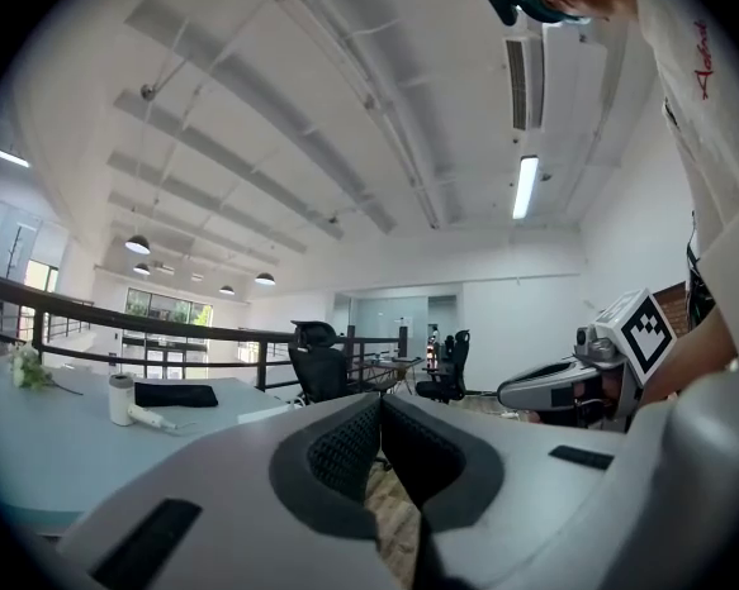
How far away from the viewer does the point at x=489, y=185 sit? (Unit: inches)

The camera is 102.8 inches from the point at x=489, y=185.

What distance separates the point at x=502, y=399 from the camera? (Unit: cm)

Estimated at 15.6 centimeters.

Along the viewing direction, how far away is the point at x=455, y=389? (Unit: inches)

I'd say 75.3 inches.

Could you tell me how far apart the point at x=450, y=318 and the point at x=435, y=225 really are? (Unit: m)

They're about 2.794 meters apart.

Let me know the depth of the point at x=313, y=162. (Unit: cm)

Depth: 250.5 centimeters.

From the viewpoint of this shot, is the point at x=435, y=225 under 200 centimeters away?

No.

